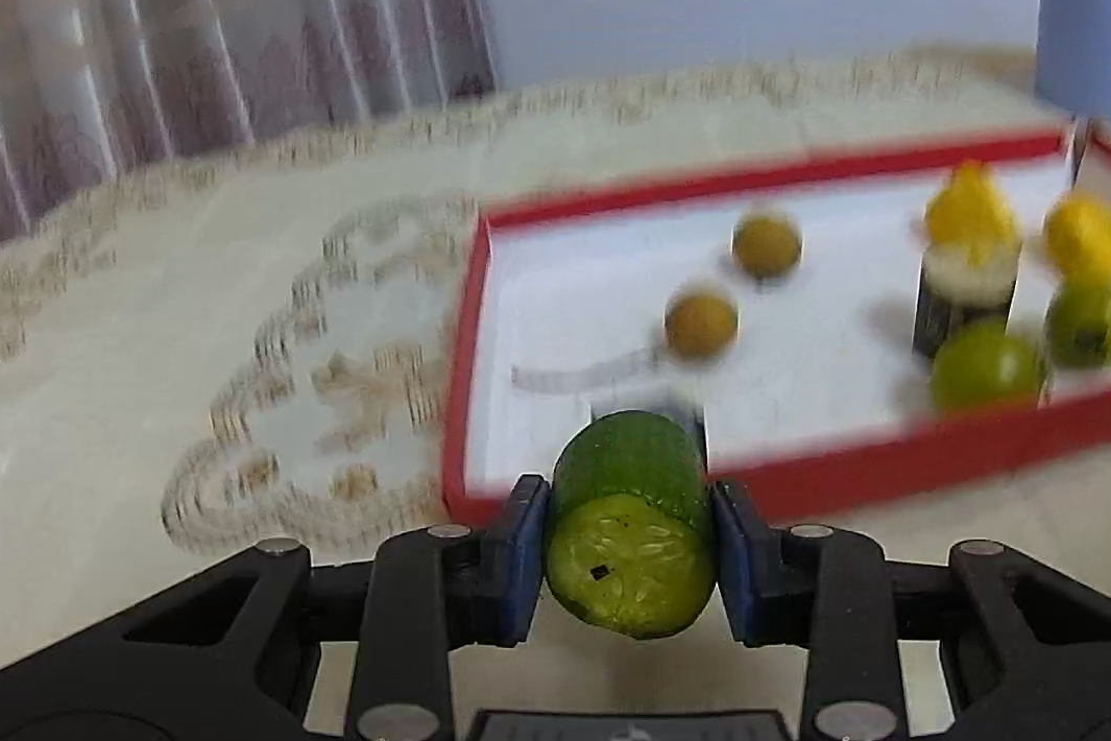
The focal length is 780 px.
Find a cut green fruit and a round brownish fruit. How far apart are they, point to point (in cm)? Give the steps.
Cut green fruit: at (632, 571), depth ≈ 12.4 cm
Round brownish fruit: at (766, 241), depth ≈ 31.2 cm
Difference across the image ≈ 8.9 cm
Depth difference = 31.2 - 12.4 = 18.8 cm
Straight-line distance = √(difference across the image² + depth difference²) = √(8.9² + 18.8²) = 20.8 cm
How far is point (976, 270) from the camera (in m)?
0.252
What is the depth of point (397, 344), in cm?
32.3
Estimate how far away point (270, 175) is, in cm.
55.2
